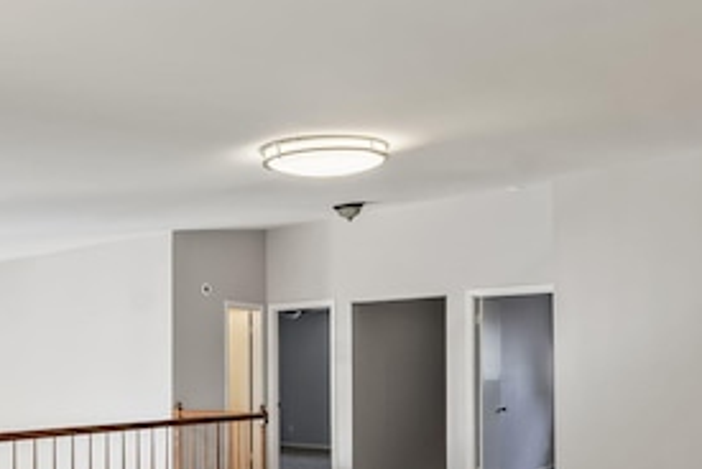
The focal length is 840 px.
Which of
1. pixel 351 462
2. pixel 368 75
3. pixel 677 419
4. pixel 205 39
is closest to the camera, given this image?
pixel 205 39

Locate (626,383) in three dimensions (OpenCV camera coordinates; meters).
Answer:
(1.78, 1.01, 5.86)

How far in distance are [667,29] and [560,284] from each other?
10.4ft

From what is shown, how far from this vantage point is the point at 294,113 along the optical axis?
154 inches

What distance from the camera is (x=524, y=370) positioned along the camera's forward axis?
356 inches

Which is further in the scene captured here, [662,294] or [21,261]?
[21,261]

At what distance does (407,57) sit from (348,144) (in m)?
1.12

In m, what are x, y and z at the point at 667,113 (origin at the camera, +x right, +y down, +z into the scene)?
(1.48, -0.55, 4.53)

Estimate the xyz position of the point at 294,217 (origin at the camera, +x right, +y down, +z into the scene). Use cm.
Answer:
(-52, -13, 753)

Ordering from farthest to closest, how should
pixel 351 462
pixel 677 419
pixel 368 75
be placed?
pixel 351 462 → pixel 677 419 → pixel 368 75

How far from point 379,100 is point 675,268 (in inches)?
113

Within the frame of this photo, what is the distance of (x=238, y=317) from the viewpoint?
28.7ft

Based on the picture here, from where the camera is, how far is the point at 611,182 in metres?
6.10

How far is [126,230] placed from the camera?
7.35 metres

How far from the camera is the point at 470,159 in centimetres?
530

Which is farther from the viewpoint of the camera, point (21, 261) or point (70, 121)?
point (21, 261)

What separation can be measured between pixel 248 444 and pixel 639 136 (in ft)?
12.5

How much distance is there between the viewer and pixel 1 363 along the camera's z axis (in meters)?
8.72

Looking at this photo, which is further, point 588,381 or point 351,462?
point 351,462

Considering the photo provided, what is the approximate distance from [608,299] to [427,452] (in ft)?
11.1

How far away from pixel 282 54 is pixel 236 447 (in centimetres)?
488

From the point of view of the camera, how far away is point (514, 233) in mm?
7116

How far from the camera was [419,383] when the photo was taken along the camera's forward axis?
29.0 ft
